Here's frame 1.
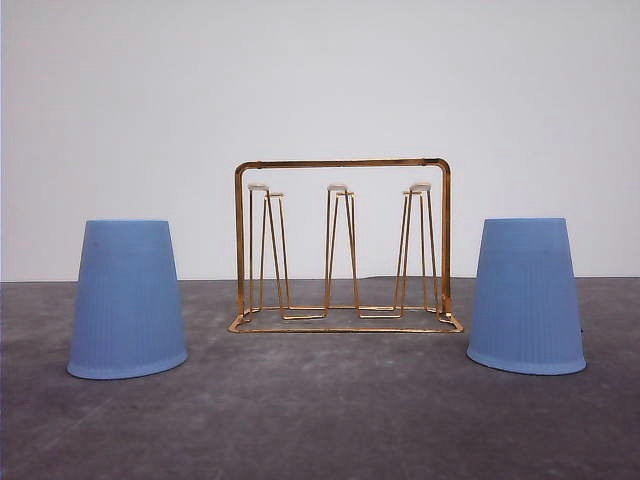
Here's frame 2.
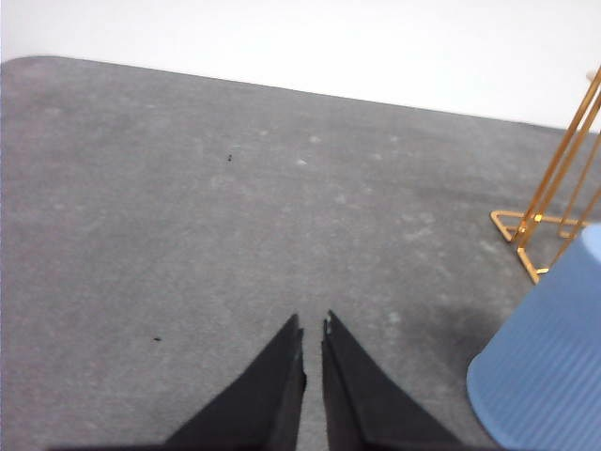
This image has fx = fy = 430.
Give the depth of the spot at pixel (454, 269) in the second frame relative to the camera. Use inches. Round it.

14 inches

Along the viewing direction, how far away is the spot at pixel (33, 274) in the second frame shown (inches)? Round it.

11 inches

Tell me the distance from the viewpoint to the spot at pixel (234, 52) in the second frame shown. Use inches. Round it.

27 inches

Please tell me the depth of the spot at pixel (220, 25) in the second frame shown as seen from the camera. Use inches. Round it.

26 inches

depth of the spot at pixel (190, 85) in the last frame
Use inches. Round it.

25 inches

